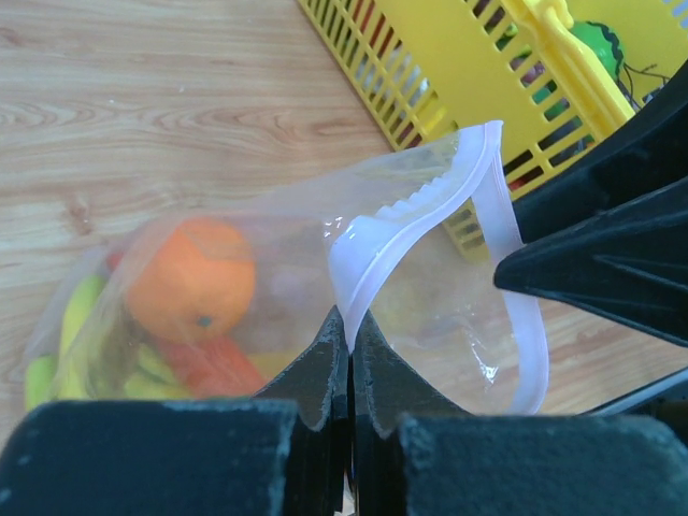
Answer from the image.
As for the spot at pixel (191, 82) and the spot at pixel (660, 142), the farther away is the spot at pixel (191, 82).
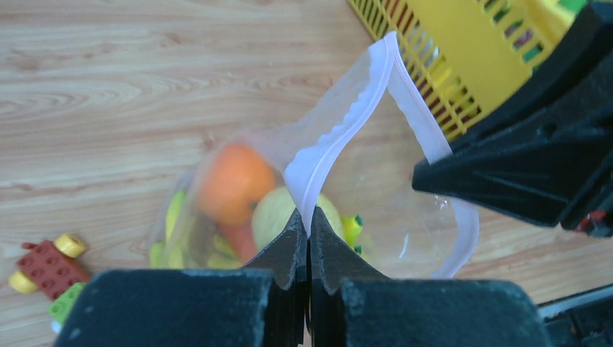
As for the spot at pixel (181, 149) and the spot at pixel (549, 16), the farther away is the spot at pixel (181, 149).
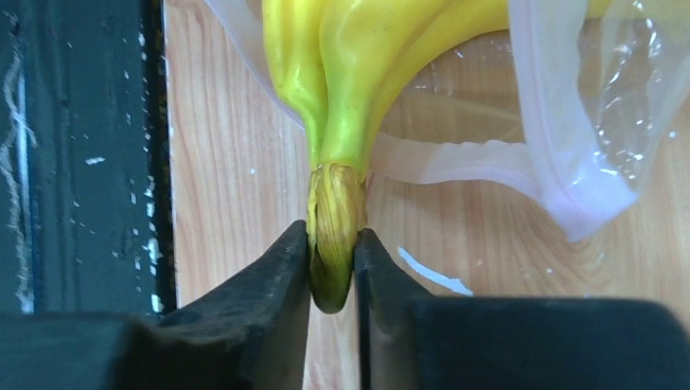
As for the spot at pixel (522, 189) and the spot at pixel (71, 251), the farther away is the spot at pixel (71, 251).
